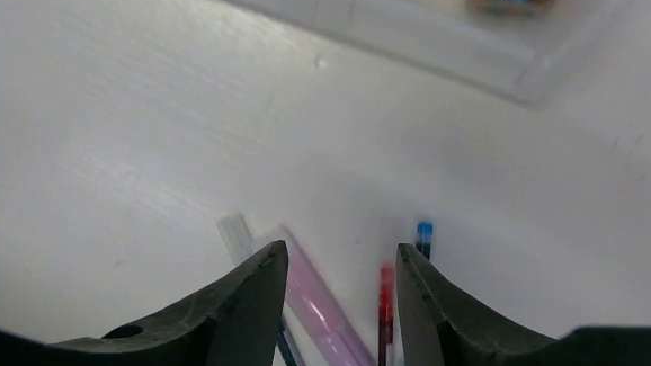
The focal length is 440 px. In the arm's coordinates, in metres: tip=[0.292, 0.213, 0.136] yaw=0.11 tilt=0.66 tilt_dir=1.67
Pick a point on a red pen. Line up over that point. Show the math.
Red pen: pixel (385, 351)
Going straight down, the gripper lands at: (347, 187)
Gap right in the image ≈ 0.023 m
Gap up in the image ≈ -0.107 m
Image right, in the arm's axes = (cos(yaw), sin(yaw)) = (cos(0.11), sin(0.11)) = (0.994, 0.110)
Image up, in the arm's axes = (-sin(yaw), cos(yaw)) = (-0.110, 0.994)
Move = gap right × image right + gap up × image up = 0.023 × (0.994, 0.110) + (-0.107) × (-0.110, 0.994) = (0.035, -0.104) m
Goal = tip + move = (0.292, 0.213) + (0.035, -0.104) = (0.327, 0.109) m
Length of the move = √(0.035² + (-0.104)²) = 0.110 m
Lined up before moving (within 0.02 m)? 0.110 ≥ 0.02, so no
